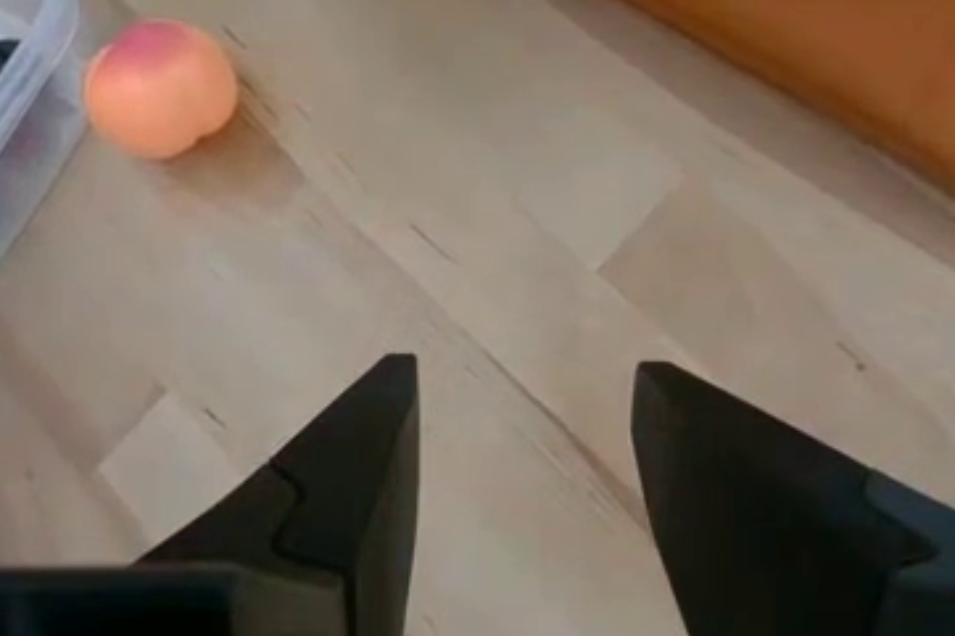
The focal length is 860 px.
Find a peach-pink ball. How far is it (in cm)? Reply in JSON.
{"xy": [159, 75], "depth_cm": 29.9}
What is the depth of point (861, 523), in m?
0.066
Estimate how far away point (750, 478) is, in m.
0.076
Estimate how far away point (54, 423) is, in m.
0.327
